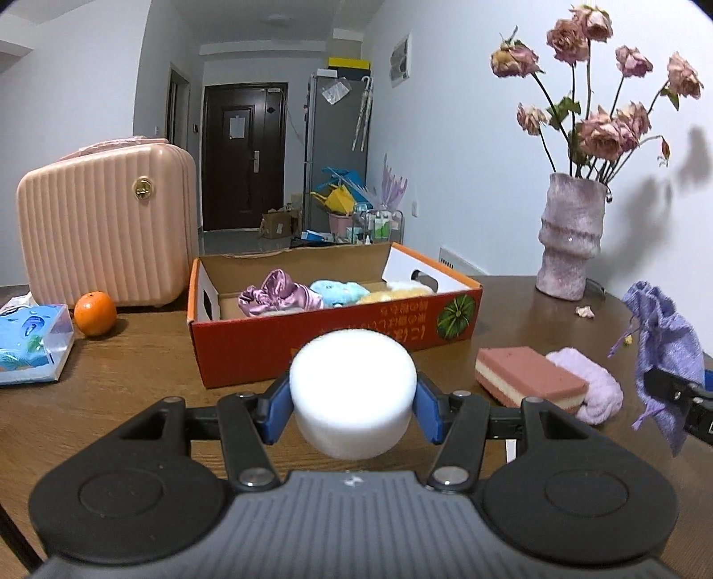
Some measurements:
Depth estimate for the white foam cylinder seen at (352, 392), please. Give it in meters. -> Roughly 0.124m from the viewpoint.
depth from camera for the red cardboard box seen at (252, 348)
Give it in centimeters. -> That's 28.8cm.
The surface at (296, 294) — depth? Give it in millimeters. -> That's 361mm.
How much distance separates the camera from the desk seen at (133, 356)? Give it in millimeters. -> Its depth is about 316mm.
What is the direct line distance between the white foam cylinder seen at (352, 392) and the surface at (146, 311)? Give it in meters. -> Around 0.429m, point to point.
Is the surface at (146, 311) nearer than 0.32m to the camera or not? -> no
